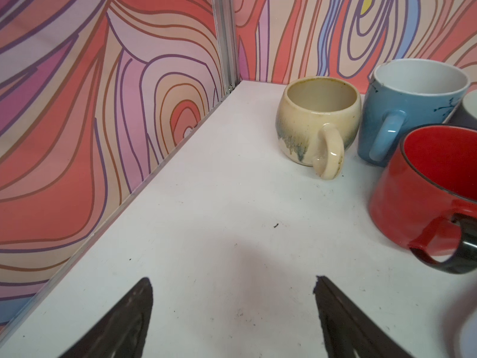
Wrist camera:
> Give the two-axis move, ignoring depth, that centers the gripper on the red mug. No need to be exact. Use a full sentence.
Aiming the tool tip at the red mug without moving forward requires 15 centimeters right and 1 centimeter up.
> Given the gripper's current pointing direction, how far ahead of the fingertips is the red mug? No need to be exact. Use a full sentence.
The red mug lies ahead of the gripper tips, along the gripper axis, by 6 centimeters.
